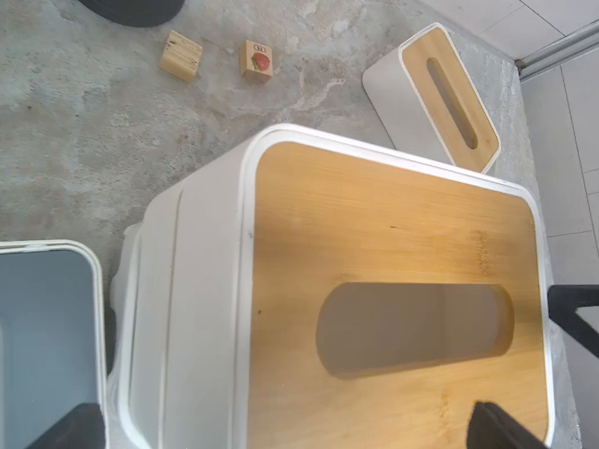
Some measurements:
The three-part move needed to put the fingertips on the plain wooden block at (180, 54) is 0.092 metres to the left, 0.039 metres up and 0.279 metres forward.
To be aimed dead at the strawberry block at (256, 57), I should move in my camera view up.
Relative to the camera, the strawberry block at (256, 57) sits at a depth of 0.371 metres.
In the photo, the strawberry block at (256, 57) is found to the left of the gripper.
